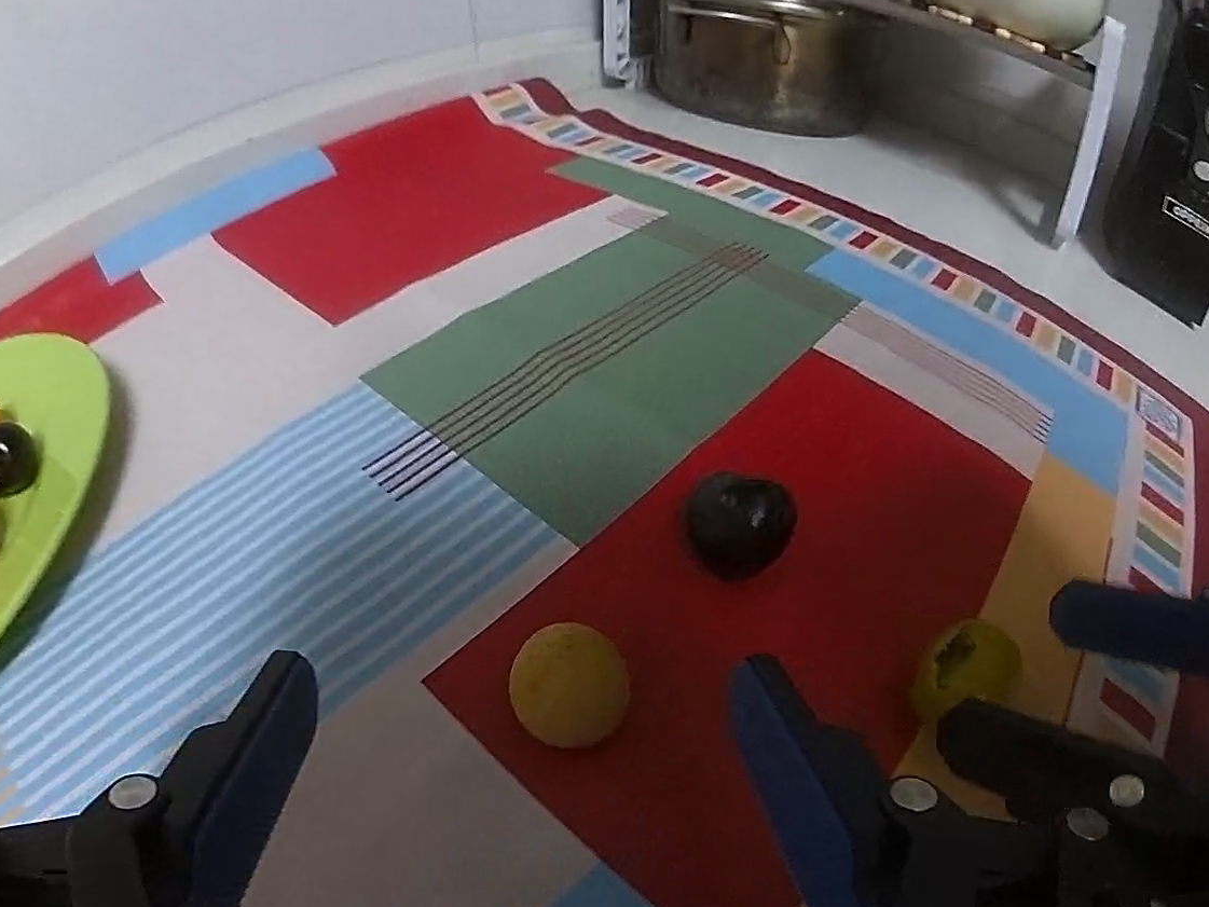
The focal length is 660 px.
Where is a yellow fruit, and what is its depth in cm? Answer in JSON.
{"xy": [567, 685], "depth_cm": 12.9}
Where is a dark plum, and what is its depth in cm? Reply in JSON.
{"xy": [742, 524], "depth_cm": 15.4}
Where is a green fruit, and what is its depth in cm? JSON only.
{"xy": [967, 668], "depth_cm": 11.8}
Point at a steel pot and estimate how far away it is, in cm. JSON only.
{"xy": [757, 45], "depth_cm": 37.5}
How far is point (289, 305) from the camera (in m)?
0.272
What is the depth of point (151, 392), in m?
0.238
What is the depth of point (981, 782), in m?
0.101
